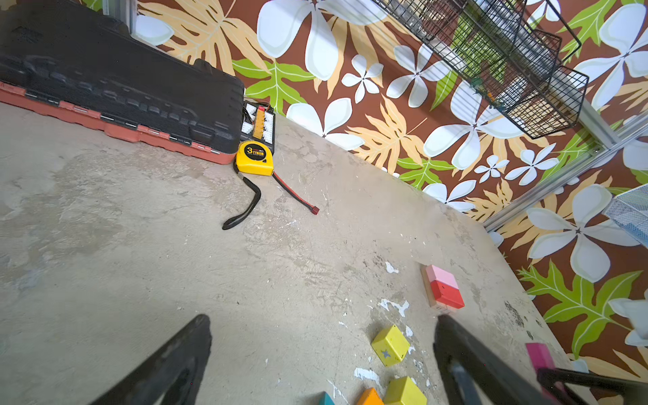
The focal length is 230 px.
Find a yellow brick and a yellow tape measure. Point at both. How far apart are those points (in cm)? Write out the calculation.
Yellow brick: at (390, 345), depth: about 27.4 cm
Yellow tape measure: at (253, 155), depth: about 36.5 cm
Difference in the image plane: about 30.1 cm
Depth difference = 36.5 - 27.4 = 9.1 cm
Distance = sqrt(difference in the image plane^2 + depth difference^2) = sqrt(30.1^2 + 9.1^2) = 31.4 cm
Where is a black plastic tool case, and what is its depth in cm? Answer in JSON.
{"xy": [75, 63], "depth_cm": 25.1}
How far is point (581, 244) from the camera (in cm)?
65.0
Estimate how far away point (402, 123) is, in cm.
62.2
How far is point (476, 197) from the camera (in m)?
0.800
